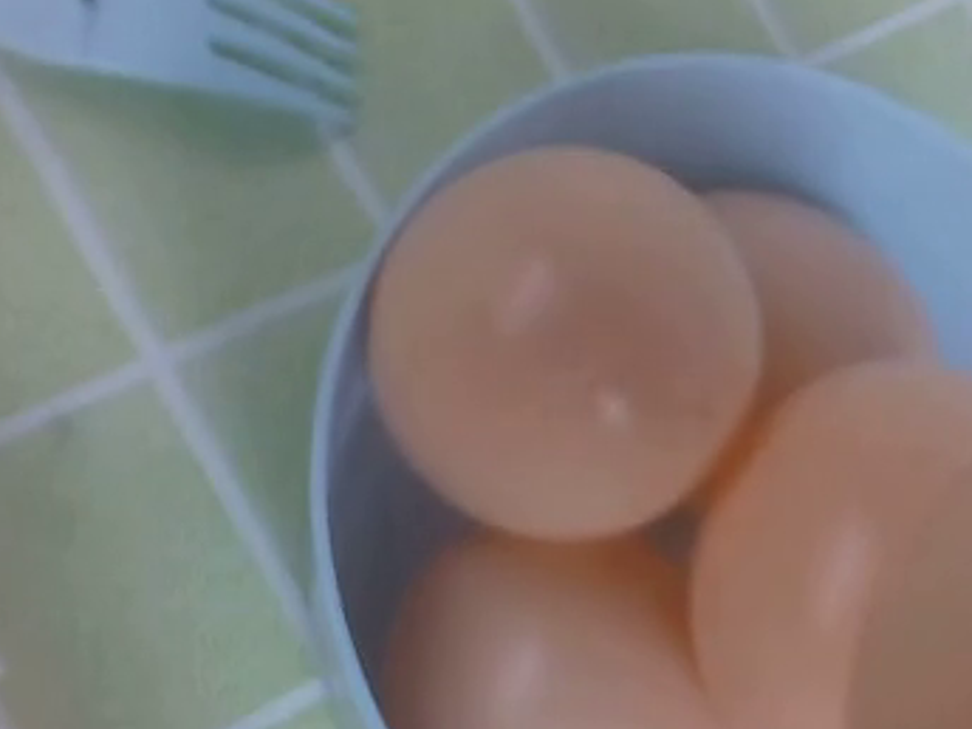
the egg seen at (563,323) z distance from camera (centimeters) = 17.6
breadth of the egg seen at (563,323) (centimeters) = 4.2
